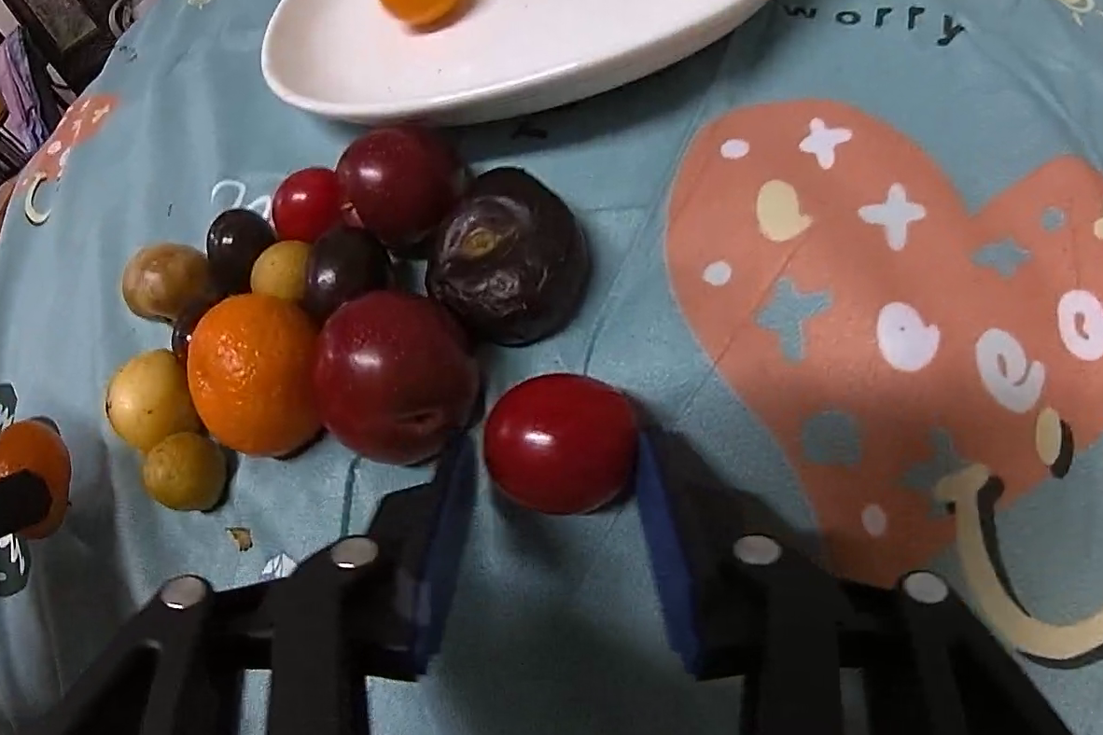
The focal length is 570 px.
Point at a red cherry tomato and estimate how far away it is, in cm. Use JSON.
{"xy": [560, 436], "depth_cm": 11.0}
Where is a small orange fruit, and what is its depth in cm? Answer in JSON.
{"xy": [254, 343], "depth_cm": 13.1}
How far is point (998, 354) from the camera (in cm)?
10.5
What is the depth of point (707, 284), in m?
0.139
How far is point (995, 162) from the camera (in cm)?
12.6
